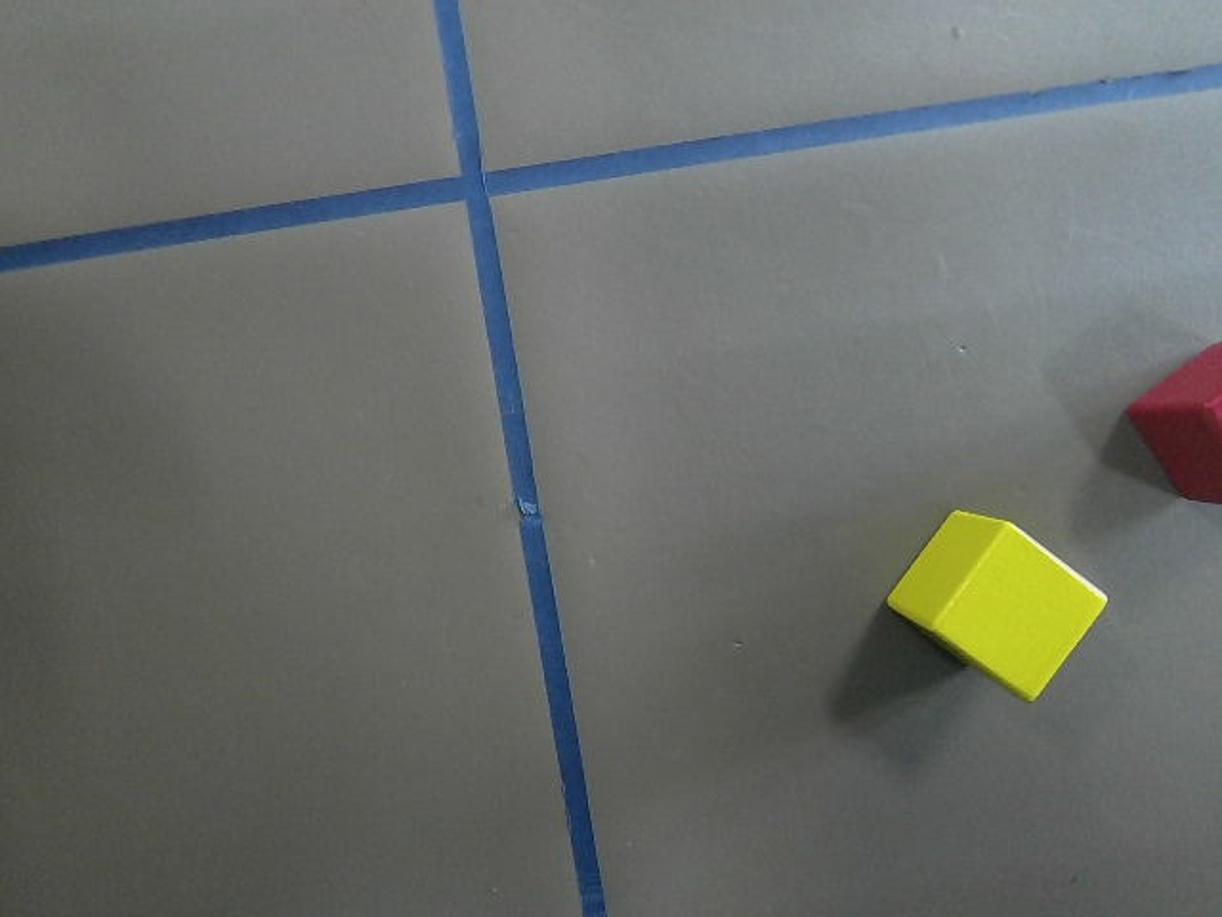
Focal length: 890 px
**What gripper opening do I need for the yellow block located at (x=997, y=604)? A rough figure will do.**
66 millimeters

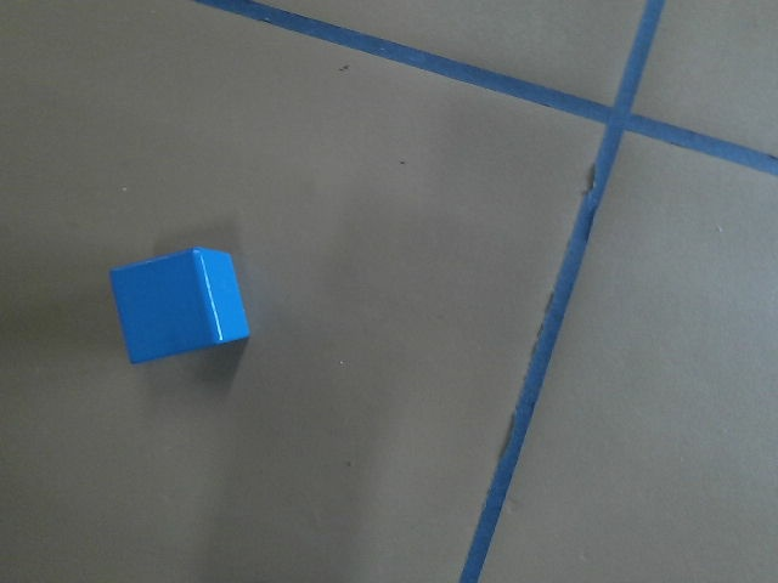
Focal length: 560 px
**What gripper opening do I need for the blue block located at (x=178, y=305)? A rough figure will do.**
64 millimeters

